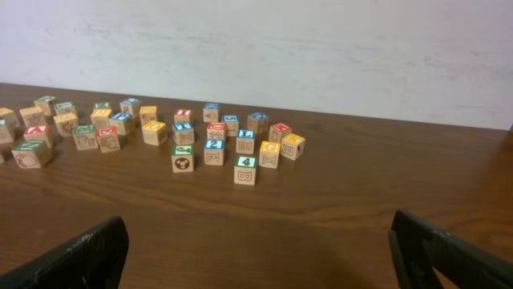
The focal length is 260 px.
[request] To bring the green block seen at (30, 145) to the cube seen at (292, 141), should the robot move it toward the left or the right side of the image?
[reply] right
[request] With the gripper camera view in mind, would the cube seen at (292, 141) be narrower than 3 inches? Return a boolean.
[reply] true
